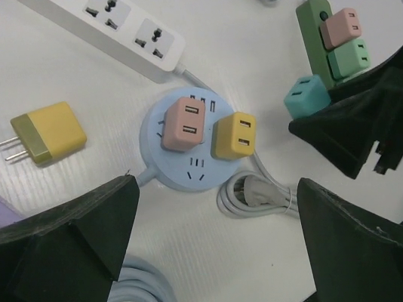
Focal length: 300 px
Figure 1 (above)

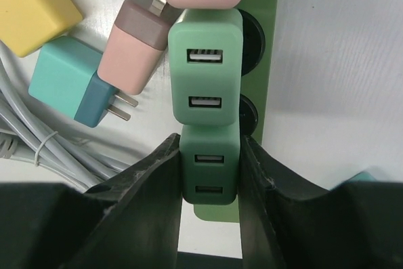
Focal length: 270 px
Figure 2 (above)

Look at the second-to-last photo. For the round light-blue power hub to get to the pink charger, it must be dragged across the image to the right.
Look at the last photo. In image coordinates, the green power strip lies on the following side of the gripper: right.
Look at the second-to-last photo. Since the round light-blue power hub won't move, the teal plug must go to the left in the image to meet it.
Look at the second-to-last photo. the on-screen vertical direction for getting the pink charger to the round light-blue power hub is down
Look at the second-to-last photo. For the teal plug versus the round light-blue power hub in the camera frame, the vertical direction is up.
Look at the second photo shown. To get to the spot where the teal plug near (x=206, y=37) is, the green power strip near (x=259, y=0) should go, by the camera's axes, 2.4cm to the left, 2.8cm down and 3.9cm back.
